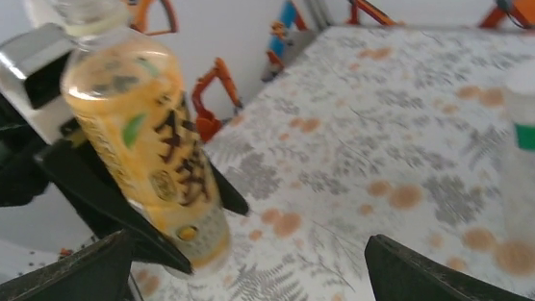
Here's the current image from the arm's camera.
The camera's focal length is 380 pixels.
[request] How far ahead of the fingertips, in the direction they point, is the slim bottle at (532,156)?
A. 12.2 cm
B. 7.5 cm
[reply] A
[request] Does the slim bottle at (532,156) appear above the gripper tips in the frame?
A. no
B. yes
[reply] B
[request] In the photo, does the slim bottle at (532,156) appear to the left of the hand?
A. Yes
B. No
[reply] B
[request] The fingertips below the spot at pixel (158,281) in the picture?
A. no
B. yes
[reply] A
